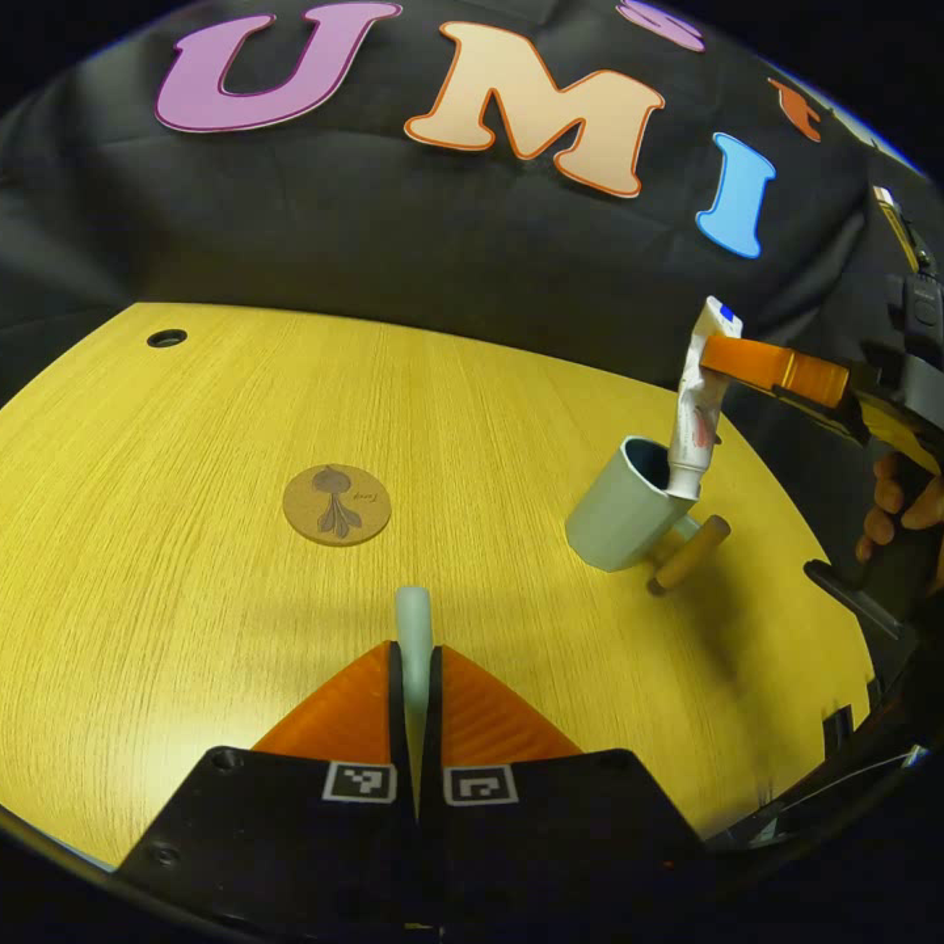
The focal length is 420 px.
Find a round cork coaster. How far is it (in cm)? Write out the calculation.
Pixel: (337, 506)
Opposite edges: (283, 504), (390, 504)
Size in pixels = 390 - 283 = 107 px
Physical size: about 7.8 cm
Depth = focal length * physical size / size in pixels = 420 * 7.8 / 107 = 30.6 cm
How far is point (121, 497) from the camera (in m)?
0.261
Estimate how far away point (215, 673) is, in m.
0.193
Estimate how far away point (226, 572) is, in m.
0.243
